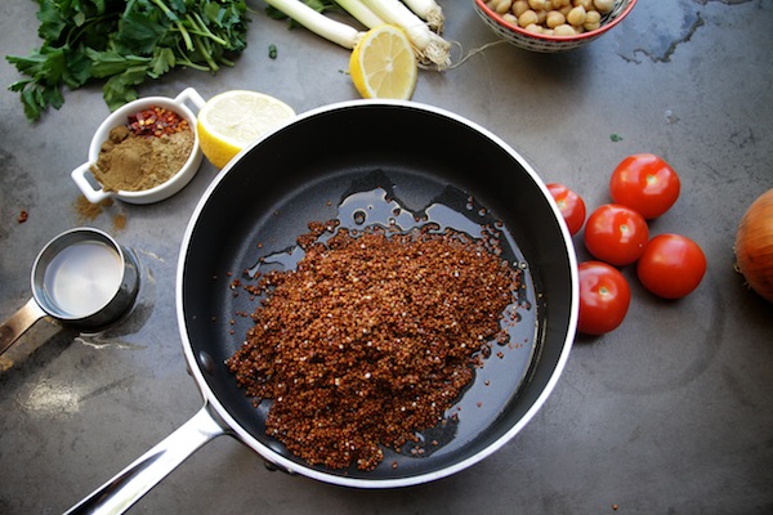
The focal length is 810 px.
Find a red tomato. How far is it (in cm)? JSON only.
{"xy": [602, 298], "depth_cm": 50.2}
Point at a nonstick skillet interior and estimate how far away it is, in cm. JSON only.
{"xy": [317, 192], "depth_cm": 55.1}
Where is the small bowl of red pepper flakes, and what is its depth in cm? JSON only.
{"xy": [143, 151], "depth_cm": 54.1}
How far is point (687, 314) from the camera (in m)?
0.537
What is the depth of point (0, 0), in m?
0.607
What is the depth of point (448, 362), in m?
0.496
